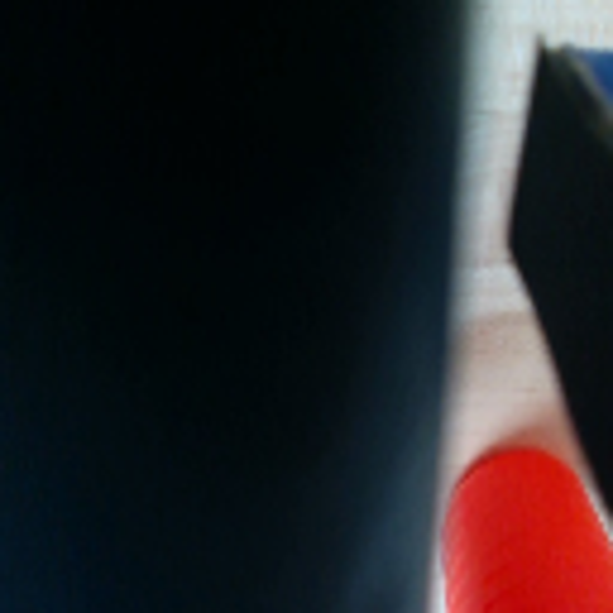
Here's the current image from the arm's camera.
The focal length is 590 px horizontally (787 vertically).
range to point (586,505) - 18.0cm.
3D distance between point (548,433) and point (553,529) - 2.8cm.
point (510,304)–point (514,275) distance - 0.8cm.
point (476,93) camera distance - 14.5cm.
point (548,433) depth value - 19.1cm.
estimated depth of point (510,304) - 17.1cm.
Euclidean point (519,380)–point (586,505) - 3.4cm.
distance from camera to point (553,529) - 17.0cm.
